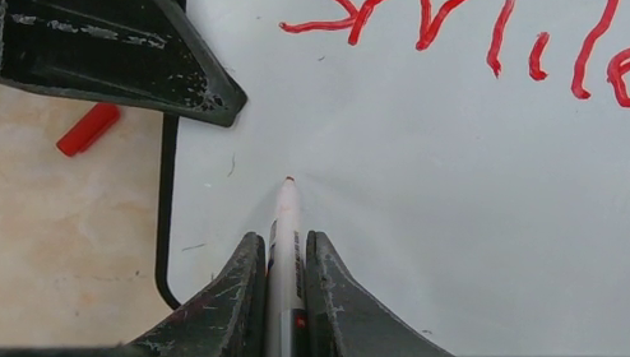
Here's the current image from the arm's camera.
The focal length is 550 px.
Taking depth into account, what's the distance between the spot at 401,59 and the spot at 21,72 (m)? I'd say 0.127 m.
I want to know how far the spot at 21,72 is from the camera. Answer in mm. The depth is 180 mm.
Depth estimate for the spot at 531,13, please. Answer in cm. Looks like 16.9 cm.
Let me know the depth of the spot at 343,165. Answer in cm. Approximately 20.7 cm.
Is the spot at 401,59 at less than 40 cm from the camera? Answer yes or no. yes
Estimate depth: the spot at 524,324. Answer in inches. About 8.5 in from the camera.
